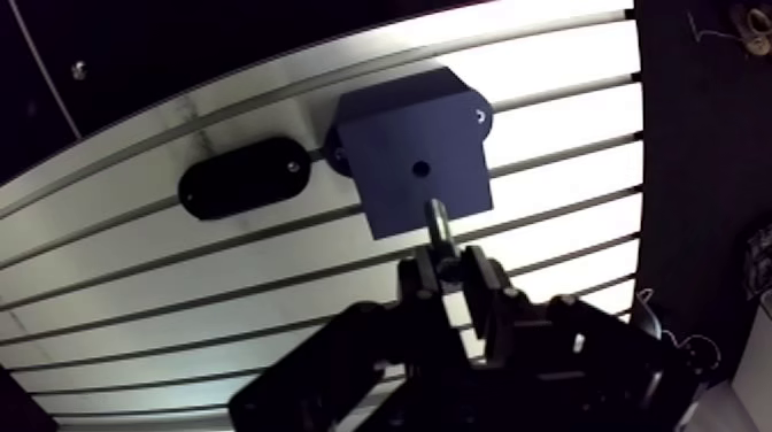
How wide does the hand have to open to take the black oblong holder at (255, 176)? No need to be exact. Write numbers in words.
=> Four centimetres.
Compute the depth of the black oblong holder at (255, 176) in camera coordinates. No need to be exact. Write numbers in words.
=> Thirty centimetres.
